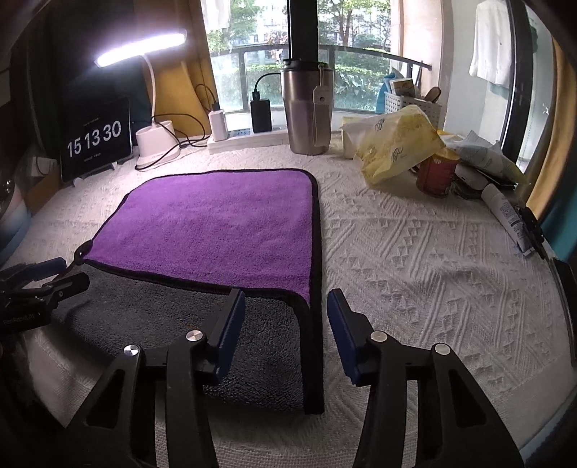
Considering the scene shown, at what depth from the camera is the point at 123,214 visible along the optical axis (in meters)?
0.262

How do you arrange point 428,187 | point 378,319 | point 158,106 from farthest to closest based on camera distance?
point 158,106
point 428,187
point 378,319

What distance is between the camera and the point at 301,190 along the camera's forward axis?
0.271 m

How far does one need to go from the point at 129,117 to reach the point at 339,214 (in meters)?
0.554

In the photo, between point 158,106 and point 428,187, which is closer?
point 428,187

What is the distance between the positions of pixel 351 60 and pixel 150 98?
1.930 meters

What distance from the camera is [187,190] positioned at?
0.963ft

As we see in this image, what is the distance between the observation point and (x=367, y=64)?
1.534 metres

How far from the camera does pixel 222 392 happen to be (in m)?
0.098

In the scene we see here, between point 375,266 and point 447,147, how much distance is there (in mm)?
232

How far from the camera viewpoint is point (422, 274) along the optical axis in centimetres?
16.8

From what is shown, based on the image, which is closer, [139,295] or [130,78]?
[139,295]

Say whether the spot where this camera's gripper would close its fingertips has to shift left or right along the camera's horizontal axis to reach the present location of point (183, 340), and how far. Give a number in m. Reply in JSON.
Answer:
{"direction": "left", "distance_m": 0.039}

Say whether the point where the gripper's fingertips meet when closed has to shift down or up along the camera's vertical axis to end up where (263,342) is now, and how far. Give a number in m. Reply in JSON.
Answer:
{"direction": "down", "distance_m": 0.031}

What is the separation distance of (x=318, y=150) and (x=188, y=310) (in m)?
0.326

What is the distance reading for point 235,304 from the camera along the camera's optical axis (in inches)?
3.91

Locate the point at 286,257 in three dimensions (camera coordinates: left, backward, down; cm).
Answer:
(-0.1, -19.2, 1.9)

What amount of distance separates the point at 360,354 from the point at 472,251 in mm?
210

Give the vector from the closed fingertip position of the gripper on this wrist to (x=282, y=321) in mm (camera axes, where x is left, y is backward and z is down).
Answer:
(3, -10, 20)

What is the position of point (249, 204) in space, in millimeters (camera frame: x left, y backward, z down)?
(42, -257, -37)

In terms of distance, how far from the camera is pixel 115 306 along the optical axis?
145 mm

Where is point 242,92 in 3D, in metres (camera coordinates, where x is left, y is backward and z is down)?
(0.405, -1.759, -1.347)

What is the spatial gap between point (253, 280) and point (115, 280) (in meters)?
0.142

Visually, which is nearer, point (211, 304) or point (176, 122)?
point (211, 304)

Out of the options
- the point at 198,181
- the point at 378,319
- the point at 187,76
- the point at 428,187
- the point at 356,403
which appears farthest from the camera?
the point at 187,76

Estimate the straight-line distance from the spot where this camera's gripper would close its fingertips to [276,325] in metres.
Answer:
0.026

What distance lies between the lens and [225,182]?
302mm
